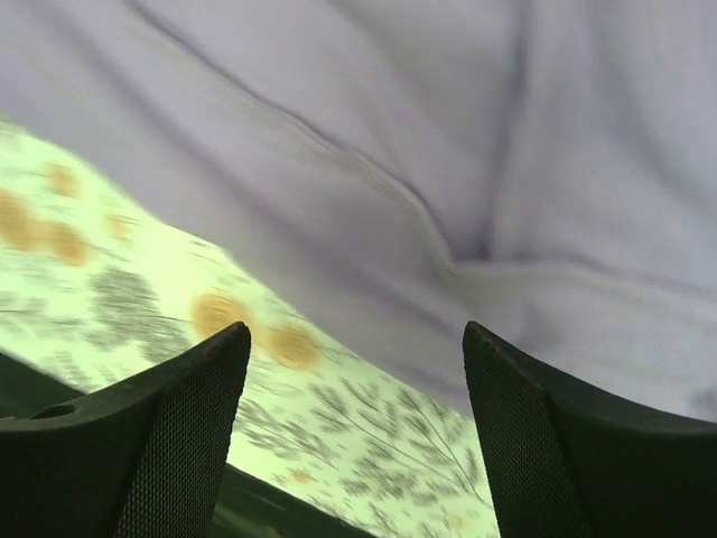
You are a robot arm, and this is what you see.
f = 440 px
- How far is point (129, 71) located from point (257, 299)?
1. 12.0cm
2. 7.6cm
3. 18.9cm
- 1. 12.0cm
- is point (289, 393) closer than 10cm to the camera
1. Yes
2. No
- 2. No
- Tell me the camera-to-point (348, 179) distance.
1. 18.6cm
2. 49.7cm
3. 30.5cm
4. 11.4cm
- 1. 18.6cm
